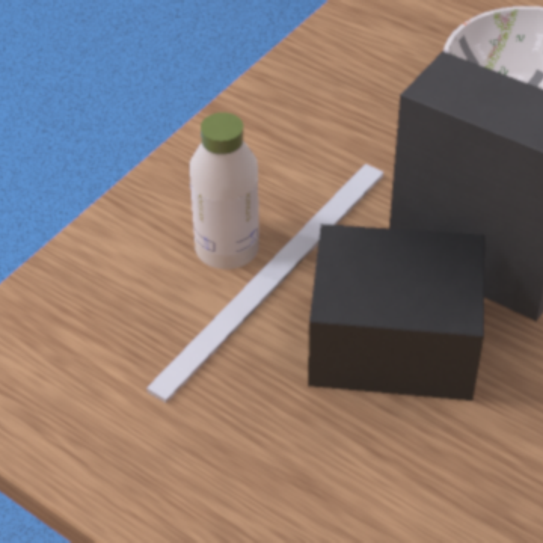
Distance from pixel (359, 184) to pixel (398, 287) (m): 0.180
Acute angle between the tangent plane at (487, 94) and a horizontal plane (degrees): 0
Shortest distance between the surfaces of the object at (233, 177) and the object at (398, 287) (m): 0.057
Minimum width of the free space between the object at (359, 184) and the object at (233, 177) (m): 0.015
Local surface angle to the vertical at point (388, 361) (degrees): 0
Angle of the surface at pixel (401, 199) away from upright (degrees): 0
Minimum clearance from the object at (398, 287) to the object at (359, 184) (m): 0.026
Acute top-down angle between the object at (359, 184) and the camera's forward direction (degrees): 36
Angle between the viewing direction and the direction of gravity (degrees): 43
